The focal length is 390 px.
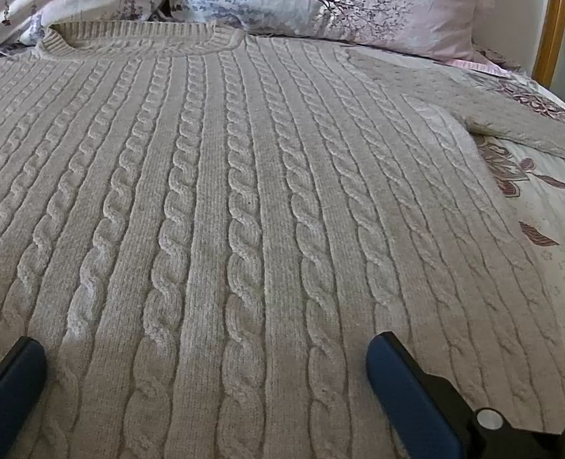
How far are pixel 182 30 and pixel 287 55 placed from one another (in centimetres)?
12.4

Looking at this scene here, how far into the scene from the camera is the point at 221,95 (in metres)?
0.255

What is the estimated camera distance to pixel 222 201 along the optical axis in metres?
0.163

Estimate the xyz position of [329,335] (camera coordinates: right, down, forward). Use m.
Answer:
(0.016, 0.033, 0.119)

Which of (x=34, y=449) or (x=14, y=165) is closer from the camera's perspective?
(x=34, y=449)

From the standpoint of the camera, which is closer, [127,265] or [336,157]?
[127,265]

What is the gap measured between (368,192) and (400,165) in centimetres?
4.0

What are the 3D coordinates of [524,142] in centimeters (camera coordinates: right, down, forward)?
(22.0, -7.5, 28.9)

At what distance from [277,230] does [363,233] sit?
0.036 m

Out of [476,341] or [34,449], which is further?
[476,341]

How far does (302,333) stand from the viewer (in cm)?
11.8

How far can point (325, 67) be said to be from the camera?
33.3cm

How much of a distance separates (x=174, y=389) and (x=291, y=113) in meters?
0.191

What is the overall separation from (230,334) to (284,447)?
3.9 cm

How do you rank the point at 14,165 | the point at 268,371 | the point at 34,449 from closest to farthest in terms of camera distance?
the point at 34,449, the point at 268,371, the point at 14,165

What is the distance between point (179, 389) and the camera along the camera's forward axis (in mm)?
98

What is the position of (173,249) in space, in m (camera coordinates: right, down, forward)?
(-0.040, 0.007, 0.138)

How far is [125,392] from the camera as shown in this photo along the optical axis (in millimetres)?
94

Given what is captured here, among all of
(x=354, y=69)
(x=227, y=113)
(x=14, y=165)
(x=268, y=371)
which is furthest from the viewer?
(x=354, y=69)

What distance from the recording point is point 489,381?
11.1 cm

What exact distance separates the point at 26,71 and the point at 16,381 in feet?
1.137

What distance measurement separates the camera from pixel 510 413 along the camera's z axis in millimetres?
101

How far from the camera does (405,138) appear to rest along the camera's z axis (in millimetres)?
232
